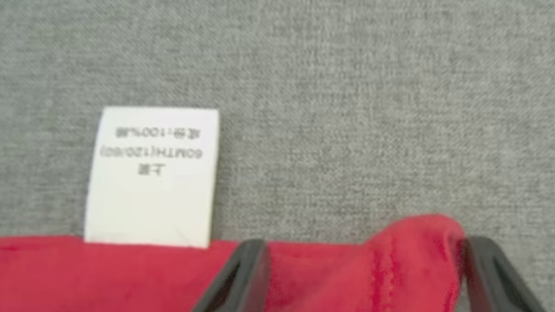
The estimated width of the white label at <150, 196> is 2.8 centimeters.
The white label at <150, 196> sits 11.0 centimeters from the camera.
